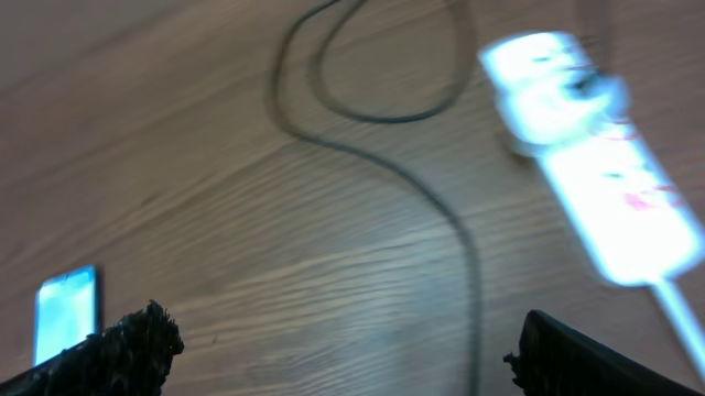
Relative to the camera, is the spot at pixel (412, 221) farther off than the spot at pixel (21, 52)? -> No
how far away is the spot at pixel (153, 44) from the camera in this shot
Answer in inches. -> About 17.9 inches
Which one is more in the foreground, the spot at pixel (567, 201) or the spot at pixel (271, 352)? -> The spot at pixel (567, 201)
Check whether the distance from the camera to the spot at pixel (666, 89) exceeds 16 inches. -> No
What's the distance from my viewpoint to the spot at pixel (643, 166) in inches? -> About 9.7 inches
